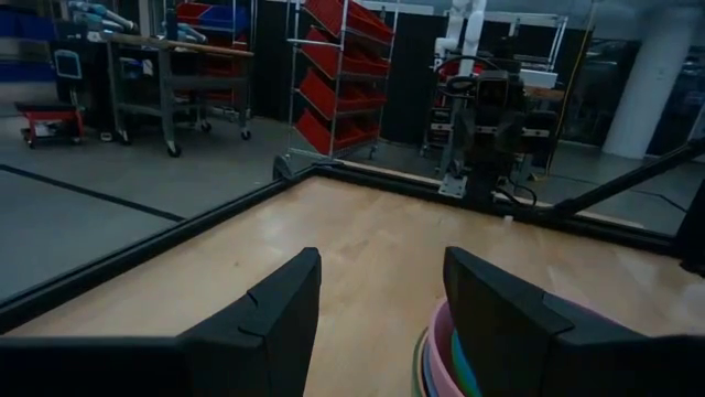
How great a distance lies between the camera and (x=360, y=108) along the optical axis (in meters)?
3.617

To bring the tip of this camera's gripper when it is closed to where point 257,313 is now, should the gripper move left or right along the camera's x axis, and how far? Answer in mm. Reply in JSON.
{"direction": "left", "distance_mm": 28}

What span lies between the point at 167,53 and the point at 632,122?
562.3 centimetres

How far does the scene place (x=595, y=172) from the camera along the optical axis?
409.6cm

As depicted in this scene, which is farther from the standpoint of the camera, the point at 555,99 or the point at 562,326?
the point at 555,99

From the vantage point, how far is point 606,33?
15.113 ft

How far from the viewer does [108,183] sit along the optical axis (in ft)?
8.311

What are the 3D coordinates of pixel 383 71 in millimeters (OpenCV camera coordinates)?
(307, -1402, 3816)

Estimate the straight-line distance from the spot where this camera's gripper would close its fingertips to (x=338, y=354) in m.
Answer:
0.247

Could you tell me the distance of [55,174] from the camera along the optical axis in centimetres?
256.6

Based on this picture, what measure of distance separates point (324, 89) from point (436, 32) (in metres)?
1.828

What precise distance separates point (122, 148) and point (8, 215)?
4.930ft

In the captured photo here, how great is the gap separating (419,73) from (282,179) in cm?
401.3

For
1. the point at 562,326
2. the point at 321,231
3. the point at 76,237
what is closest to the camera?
the point at 562,326

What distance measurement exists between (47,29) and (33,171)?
271.0 centimetres

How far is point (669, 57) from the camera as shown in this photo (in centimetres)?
442.3

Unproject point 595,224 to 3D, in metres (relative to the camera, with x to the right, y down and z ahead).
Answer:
(0.486, 0.045, 0.716)

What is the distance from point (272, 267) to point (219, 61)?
4129mm

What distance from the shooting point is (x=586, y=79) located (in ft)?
15.830

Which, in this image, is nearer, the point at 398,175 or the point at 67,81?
the point at 398,175

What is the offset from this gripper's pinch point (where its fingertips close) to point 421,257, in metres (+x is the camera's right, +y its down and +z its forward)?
(0.086, 0.062, 0.410)

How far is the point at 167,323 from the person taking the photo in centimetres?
33.5

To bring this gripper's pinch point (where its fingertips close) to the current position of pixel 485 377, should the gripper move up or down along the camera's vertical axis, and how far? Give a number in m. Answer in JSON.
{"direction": "down", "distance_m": 0.022}

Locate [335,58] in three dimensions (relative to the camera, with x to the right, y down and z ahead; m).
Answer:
(-0.173, -1.243, 3.095)

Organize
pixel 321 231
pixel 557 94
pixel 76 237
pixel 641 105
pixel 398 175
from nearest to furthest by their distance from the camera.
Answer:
1. pixel 321 231
2. pixel 398 175
3. pixel 76 237
4. pixel 557 94
5. pixel 641 105

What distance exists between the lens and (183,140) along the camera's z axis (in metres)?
3.863

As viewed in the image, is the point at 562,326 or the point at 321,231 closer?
the point at 562,326
